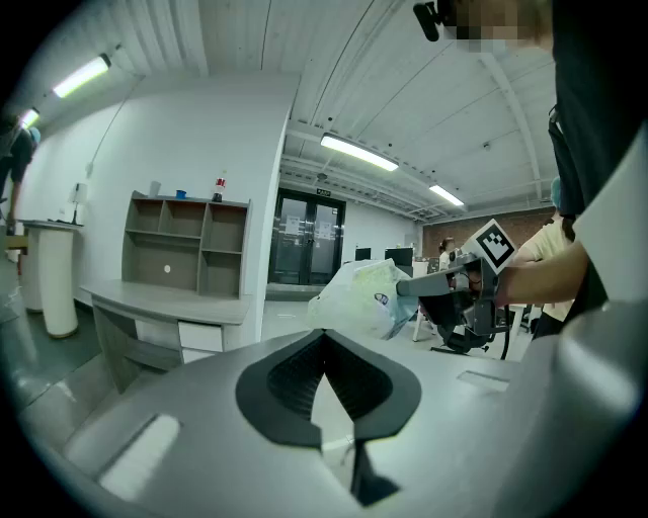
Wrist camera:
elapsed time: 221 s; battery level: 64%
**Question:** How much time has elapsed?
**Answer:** 221 s

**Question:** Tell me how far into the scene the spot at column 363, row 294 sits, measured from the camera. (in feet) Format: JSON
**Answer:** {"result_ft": 0.6}

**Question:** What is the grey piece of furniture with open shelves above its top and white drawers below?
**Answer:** A desk with shelves

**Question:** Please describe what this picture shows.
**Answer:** A wide-angle view of a bright room shows a dark gripper in front, a person holding another gripper with a black-and-white square marker near a pale plastic bag, and a grey desk with shelves against a white wall.

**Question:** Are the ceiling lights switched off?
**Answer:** No, they are on

